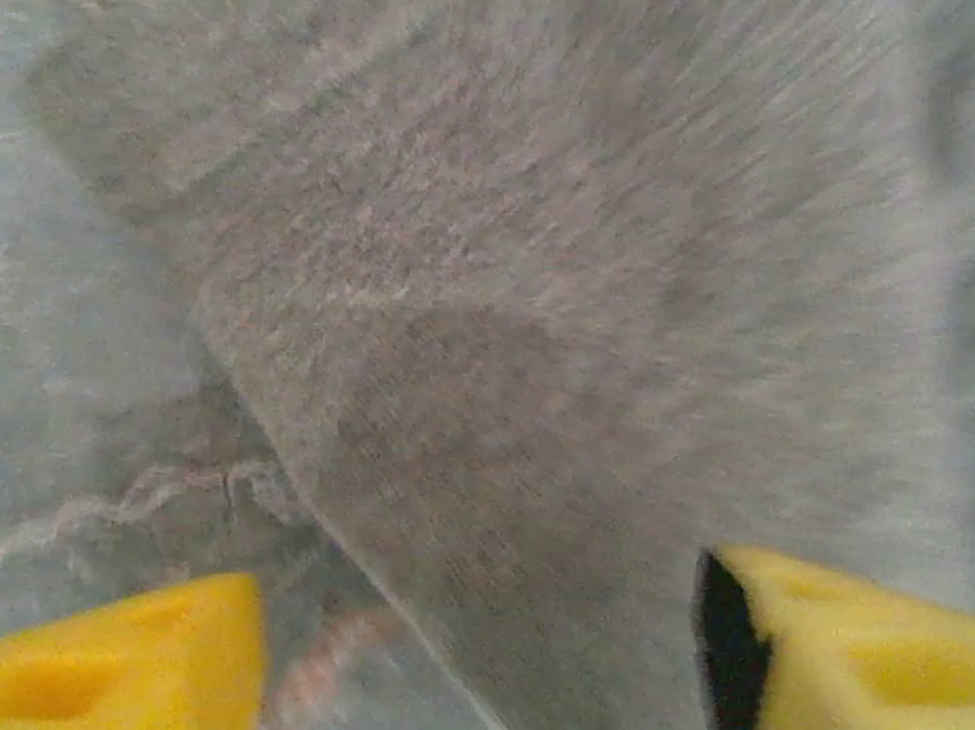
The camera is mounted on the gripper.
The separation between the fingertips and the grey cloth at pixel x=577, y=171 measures 6.4 cm.
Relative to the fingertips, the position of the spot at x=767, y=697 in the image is lower.
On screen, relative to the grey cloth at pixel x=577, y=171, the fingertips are lower.
